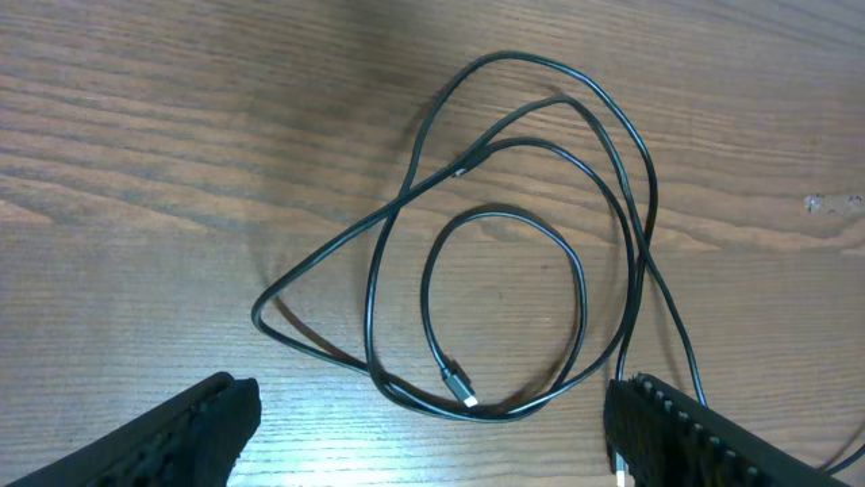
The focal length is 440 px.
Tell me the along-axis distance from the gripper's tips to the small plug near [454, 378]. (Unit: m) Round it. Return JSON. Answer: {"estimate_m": 0.14}
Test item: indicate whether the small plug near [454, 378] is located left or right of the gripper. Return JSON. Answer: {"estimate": "right"}
